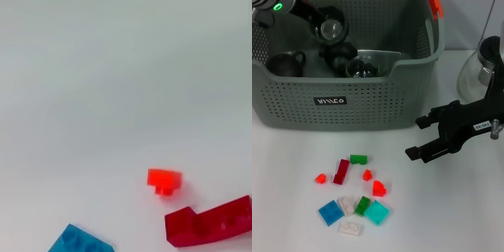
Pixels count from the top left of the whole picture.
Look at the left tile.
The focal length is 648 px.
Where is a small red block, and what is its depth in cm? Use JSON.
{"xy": [164, 180], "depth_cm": 37.1}
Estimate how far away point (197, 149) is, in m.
0.395
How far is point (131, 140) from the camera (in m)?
0.412
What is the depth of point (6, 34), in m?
0.519
